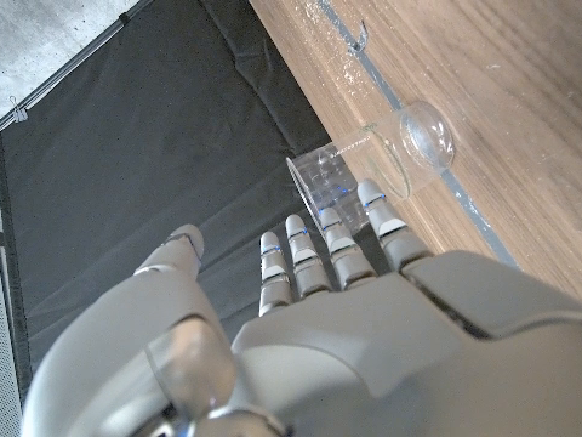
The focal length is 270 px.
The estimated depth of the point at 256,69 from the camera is six hundred seventy-four millimetres.
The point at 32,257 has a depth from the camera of six hundred fifty-six millimetres.
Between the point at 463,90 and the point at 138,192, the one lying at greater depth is the point at 138,192.
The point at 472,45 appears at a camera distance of one hundred seventy-six millimetres.
